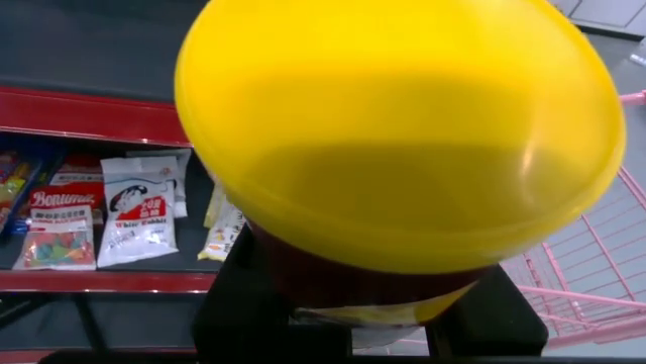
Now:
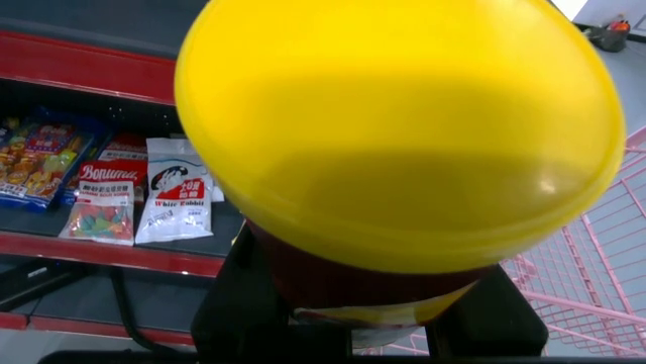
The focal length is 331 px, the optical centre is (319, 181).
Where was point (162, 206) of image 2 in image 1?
[122, 227]
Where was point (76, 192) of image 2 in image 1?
[28, 221]
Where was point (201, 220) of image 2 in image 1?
[165, 238]
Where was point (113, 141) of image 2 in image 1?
[65, 163]
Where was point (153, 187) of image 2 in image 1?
[112, 209]
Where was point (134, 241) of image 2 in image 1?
[96, 265]
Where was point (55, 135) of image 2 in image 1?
[0, 163]
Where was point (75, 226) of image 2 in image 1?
[30, 257]
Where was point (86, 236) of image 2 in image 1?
[43, 265]
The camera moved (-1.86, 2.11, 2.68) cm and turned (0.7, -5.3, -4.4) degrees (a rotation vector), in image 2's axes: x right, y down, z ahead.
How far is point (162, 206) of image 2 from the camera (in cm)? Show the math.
Match in image 1: (122, 227)
Lens distortion: small
Without the rotation = (122, 227) rotated by (-0.7, 5.3, 4.4) degrees = (158, 215)
Disparity in y = 215 - 206 = 9 px, too small to triangulate
Depth by eye: about 62.6 cm
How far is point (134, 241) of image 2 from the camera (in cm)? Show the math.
Match in image 1: (96, 265)
Lens distortion: small
Without the rotation = (96, 265) rotated by (-0.7, 5.3, 4.4) degrees = (132, 249)
Disparity in y = 249 - 241 = 8 px, too small to triangulate
Depth by eye: about 60.9 cm
